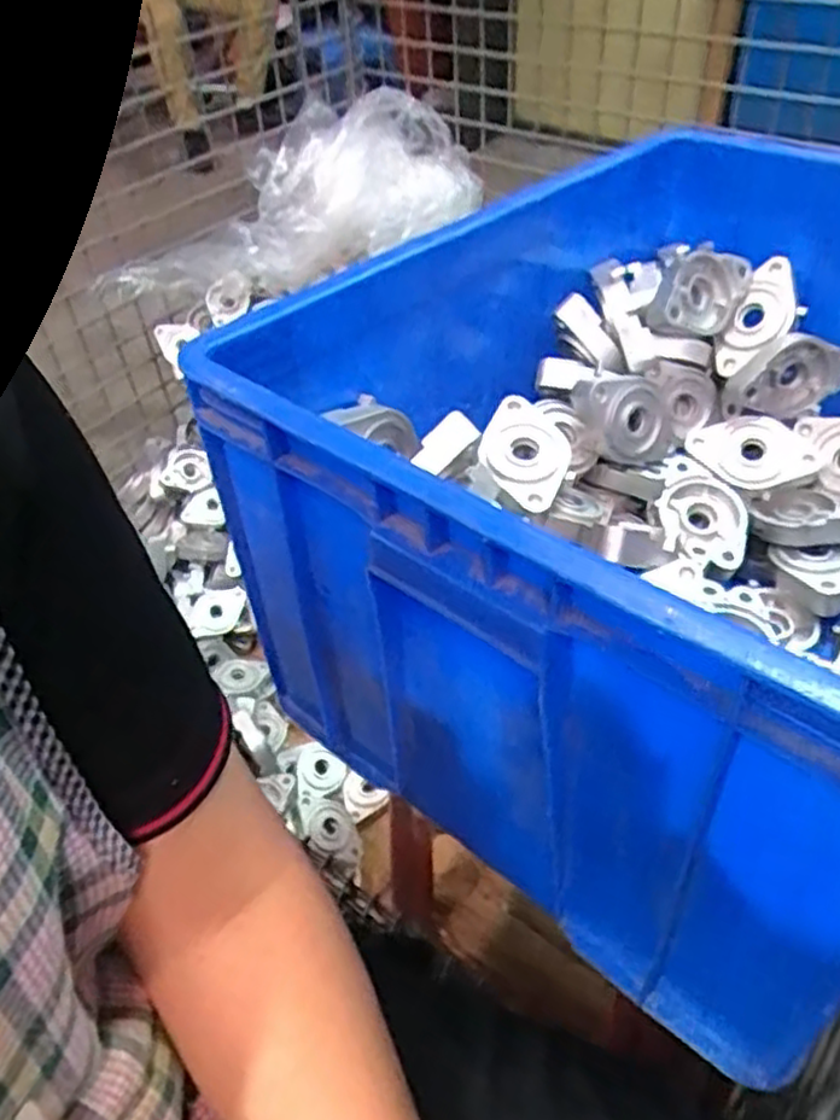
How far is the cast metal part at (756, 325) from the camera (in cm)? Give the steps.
Endpoints: (789, 259), (722, 379)
Real span ≈ 11.2 cm
Apparent span = √((789 - 722)² + (379 - 259)²) = 137 px
Focal length ≈ 820 px
Distance from the camera = focal length × real span / apparent span = 820 × 11.2 / 137 = 67.0 cm
